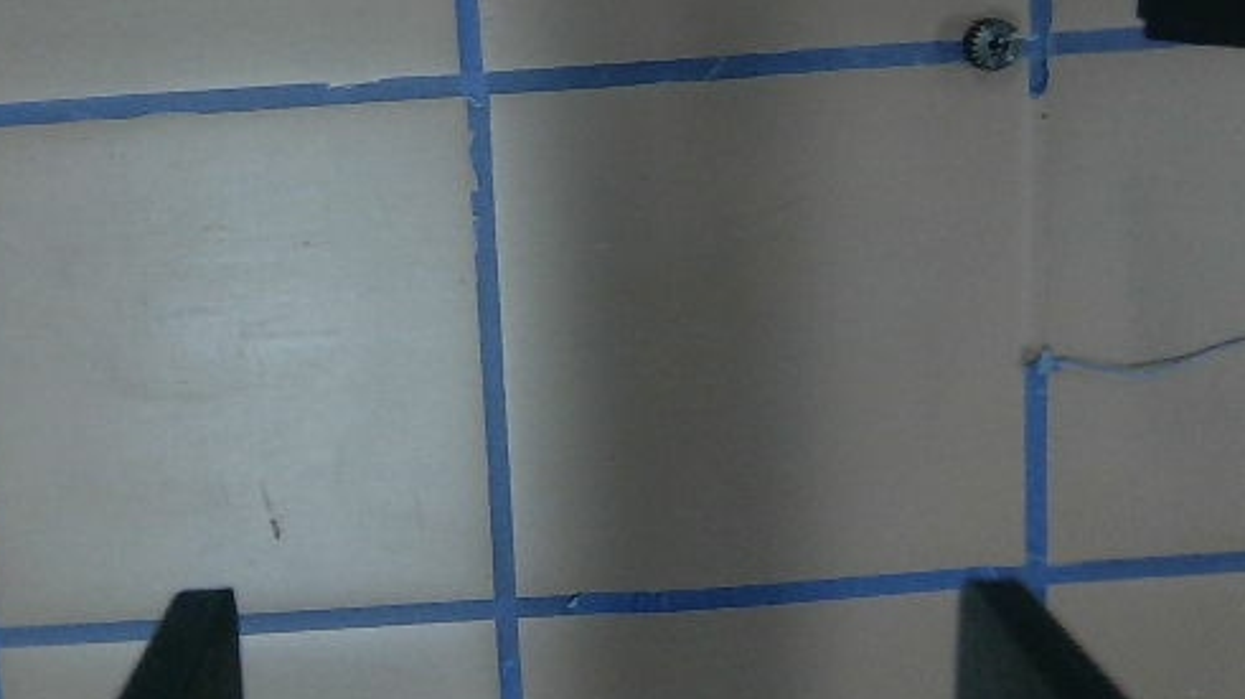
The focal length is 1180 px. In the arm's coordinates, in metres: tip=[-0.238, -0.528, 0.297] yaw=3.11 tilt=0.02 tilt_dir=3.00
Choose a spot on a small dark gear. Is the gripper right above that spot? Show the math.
Small dark gear: pixel (992, 41)
Spot straight below the gripper: (520, 248)
Offset right in the picture ~ 0.182 m
Offset up in the picture ~ 0.080 m
Picture right, in the arm's axes = (cos(yaw), sin(yaw)) = (cos(3.11), sin(3.11)) = (-1.000, 0.032)
Picture up, in the arm's axes = (-sin(yaw), cos(yaw)) = (-0.032, -1.000)
Move = offset right * picture right + offset up * picture up = 0.182 * (-1.000, 0.032) + 0.080 * (-0.032, -1.000) = (-0.185, -0.074) m
Target = tip + move = (-0.238, -0.528) + (-0.185, -0.074) = (-0.423, -0.602) m
Distance to move = sqrt((-0.185)**2 + (-0.074)**2) = 0.199 m
Lined up (within 0.02 m)? 0.199 >= 0.02, so no
